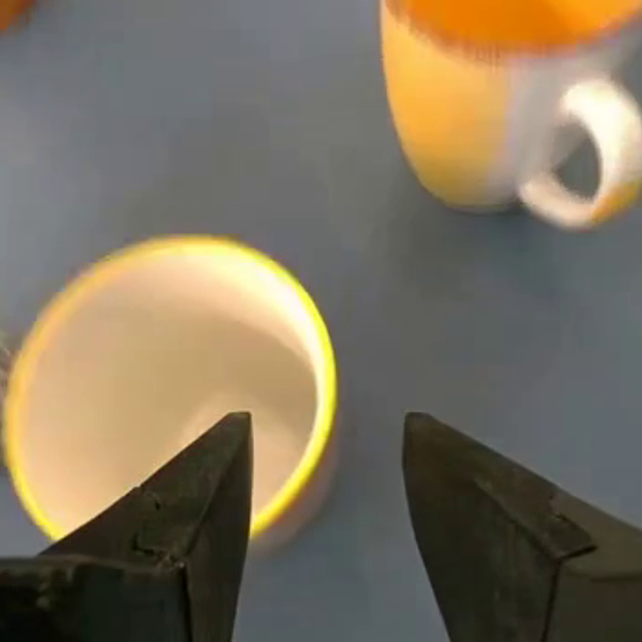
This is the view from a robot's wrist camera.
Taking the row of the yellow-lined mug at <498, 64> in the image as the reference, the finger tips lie below it.
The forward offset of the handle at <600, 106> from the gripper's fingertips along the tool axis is 9 cm.
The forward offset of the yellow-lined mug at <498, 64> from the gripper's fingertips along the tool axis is 9 cm.
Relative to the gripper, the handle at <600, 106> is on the right.
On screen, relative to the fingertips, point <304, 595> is lower.
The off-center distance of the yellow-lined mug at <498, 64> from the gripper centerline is 5 cm to the right.
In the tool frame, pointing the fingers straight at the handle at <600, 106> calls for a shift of 9 cm to the right and 6 cm up.
